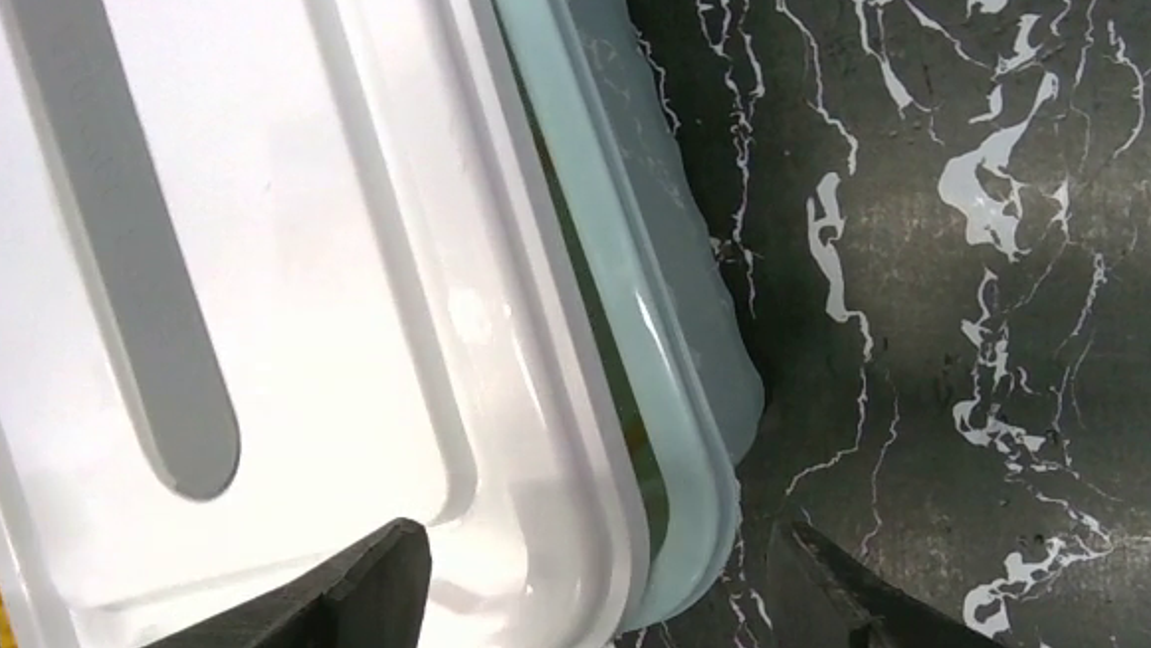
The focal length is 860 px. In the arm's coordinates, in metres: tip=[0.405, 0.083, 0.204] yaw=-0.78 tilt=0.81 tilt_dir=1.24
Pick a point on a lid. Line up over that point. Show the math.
Lid: at (207, 177)
Spot straight below the gripper: (680, 485)
Offset right in the picture ≈ -0.118 m
Offset up in the picture ≈ 0.071 m
Picture right, in the arm's axes = (cos(yaw), sin(yaw)) = (cos(-0.78), sin(-0.78)) = (0.711, -0.703)
Picture up, in the arm's axes = (-sin(yaw), cos(yaw)) = (0.703, 0.711)
Move = offset right · picture right + offset up · picture up = -0.118 · (0.711, -0.703) + 0.071 · (0.703, 0.711) = (-0.034, 0.133) m
Goal = tip + move = (0.405, 0.083) + (-0.034, 0.133) = (0.371, 0.216) m
Distance to move = √((-0.034)² + 0.133²) = 0.137 m
Lined up before moving (within 0.02 m)? 0.137 ≥ 0.02, so no
